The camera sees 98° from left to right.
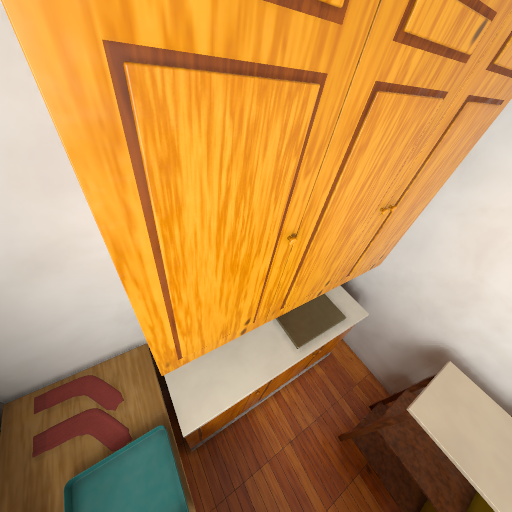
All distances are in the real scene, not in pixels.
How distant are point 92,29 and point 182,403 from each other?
1362 mm

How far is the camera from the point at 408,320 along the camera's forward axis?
1.77 m

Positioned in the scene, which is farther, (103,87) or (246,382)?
(246,382)

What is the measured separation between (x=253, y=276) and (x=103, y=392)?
1048 mm

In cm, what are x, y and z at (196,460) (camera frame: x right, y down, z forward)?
(-42.9, 147.3, 160.4)

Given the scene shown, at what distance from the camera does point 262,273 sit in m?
0.73

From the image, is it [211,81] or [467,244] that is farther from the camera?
[467,244]

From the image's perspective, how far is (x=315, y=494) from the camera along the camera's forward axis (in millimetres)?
1573

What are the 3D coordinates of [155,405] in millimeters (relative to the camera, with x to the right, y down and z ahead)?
(-499, 743, 1107)

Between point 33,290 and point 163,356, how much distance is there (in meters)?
0.50

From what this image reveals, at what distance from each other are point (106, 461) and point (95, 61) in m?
1.36

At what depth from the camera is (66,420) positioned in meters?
1.01

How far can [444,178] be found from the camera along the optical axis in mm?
1067

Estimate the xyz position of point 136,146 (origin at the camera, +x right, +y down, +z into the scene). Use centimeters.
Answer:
(-16.7, -15.3, 31.2)

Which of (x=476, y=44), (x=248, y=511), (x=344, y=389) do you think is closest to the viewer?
(x=476, y=44)

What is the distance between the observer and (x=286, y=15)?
0.30 metres

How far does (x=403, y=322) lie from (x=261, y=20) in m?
2.11

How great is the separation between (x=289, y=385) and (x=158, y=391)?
130.9 cm

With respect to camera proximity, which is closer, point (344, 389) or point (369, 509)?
point (369, 509)

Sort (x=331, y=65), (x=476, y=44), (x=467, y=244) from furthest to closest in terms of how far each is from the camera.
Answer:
(x=467, y=244)
(x=476, y=44)
(x=331, y=65)

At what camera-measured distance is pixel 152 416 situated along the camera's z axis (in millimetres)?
1075

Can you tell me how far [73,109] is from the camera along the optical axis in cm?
25.6

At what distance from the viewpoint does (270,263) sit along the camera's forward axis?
2.376 ft
